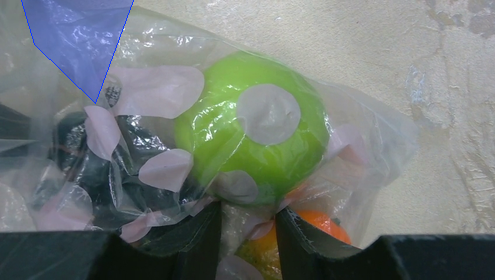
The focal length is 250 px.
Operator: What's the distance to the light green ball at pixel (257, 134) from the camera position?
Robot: About 0.106 meters from the camera.
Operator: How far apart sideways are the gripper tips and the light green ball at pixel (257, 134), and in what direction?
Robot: Roughly 0.004 meters to the right for the light green ball at pixel (257, 134).
